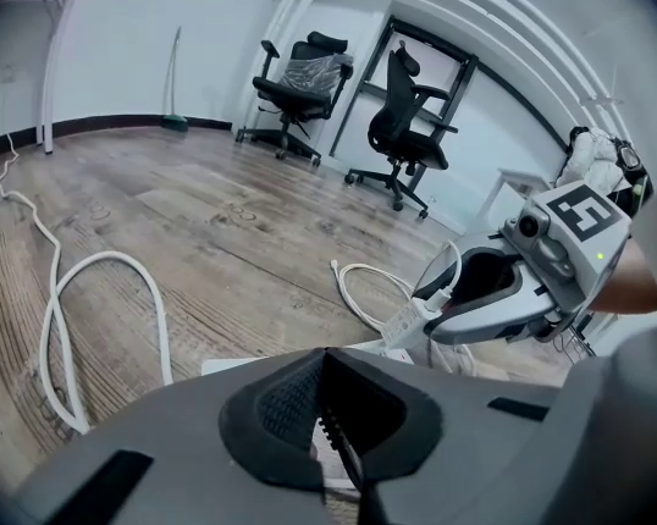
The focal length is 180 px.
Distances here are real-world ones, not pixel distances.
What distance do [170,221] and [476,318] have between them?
0.415m

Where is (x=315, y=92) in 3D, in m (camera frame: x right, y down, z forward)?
(-0.100, -1.414, 1.192)

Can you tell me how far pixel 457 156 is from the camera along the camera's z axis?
5.347ft

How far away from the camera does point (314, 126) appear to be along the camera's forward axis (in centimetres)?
150.6

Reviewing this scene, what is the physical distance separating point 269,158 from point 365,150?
126.8 cm

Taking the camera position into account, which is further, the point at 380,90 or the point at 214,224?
the point at 380,90

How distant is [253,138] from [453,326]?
6.276 feet

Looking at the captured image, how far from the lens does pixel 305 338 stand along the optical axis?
0.197m

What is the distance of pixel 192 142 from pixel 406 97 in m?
1.458

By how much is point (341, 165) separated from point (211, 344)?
2.001 meters

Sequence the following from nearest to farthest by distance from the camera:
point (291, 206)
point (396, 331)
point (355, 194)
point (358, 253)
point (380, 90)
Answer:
point (396, 331)
point (358, 253)
point (291, 206)
point (355, 194)
point (380, 90)

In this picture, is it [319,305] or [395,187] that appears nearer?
[319,305]

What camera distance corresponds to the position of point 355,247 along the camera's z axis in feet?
1.448

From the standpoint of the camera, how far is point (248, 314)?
192 mm

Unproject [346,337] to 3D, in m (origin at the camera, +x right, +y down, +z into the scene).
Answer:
(0.022, 0.094, 0.220)

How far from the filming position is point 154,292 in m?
0.152

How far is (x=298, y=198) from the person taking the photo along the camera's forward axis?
1.881ft

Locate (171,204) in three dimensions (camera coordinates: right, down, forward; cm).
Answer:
(-30.5, -11.2, 28.4)

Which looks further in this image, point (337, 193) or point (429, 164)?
point (429, 164)

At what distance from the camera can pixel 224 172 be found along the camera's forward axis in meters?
0.520

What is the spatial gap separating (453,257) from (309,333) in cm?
17.0

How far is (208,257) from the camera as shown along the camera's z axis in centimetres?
23.0

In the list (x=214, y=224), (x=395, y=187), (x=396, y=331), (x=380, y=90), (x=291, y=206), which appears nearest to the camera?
(x=396, y=331)
